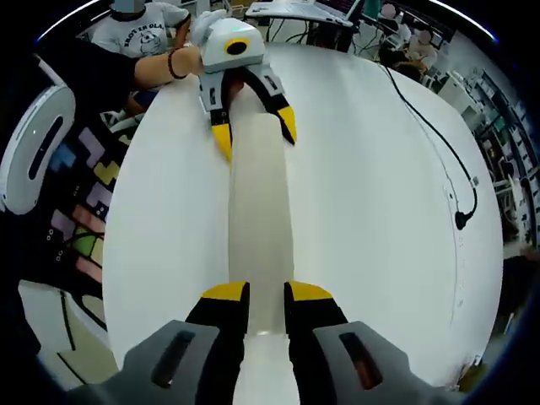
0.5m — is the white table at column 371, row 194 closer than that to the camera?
Yes
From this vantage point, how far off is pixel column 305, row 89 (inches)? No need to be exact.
~11in
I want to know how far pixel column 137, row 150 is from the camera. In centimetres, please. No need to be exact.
~22cm
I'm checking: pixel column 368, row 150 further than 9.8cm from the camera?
Yes
